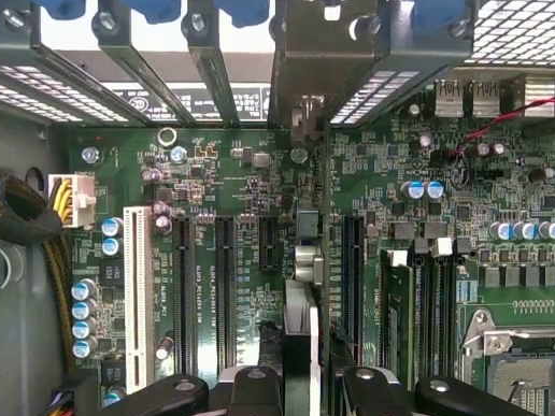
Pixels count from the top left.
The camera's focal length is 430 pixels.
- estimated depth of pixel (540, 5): 11.7 cm
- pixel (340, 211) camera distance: 20.9 cm
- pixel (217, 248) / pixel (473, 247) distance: 12.8 cm
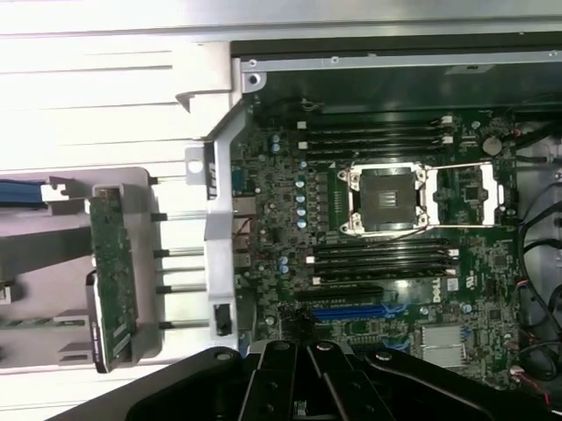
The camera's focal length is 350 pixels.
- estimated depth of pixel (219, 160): 22.4 cm
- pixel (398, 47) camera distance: 20.9 cm
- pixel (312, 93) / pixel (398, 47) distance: 8.4 cm
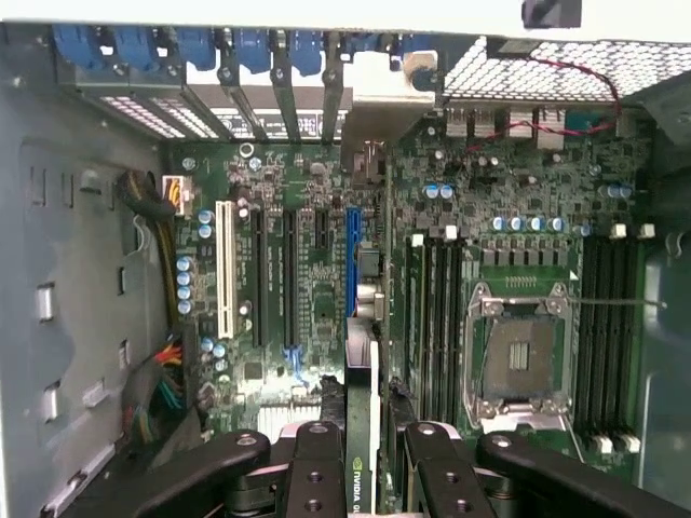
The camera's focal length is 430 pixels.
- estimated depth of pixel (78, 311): 17.8 cm
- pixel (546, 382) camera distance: 29.6 cm
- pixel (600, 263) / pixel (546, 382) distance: 9.0 cm
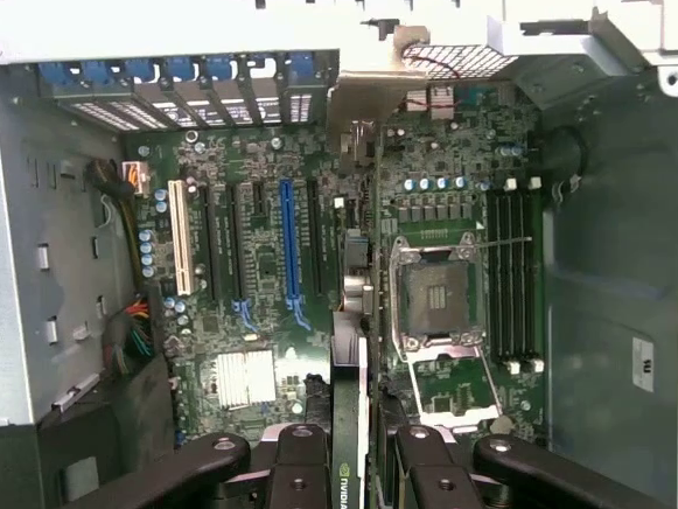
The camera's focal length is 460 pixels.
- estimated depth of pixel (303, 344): 36.7 cm
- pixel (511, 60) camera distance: 28.8 cm
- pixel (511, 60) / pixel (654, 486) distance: 26.6 cm
